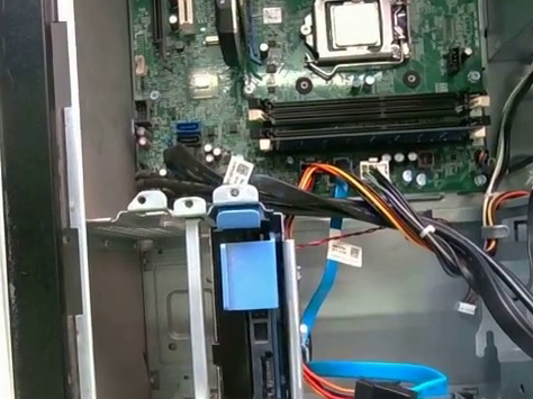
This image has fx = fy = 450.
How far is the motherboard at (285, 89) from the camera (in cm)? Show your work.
True size ≈ 24.2 cm
Edges: (134, 89), (484, 89)
Size in the image = 484 − 134 = 350 px
Depth = focal length × true size ÷ size in the image = 450 × 24.2 ÷ 350 = 31.1 cm
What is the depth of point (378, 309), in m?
0.328
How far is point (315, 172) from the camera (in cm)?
28.0
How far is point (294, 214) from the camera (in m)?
0.256
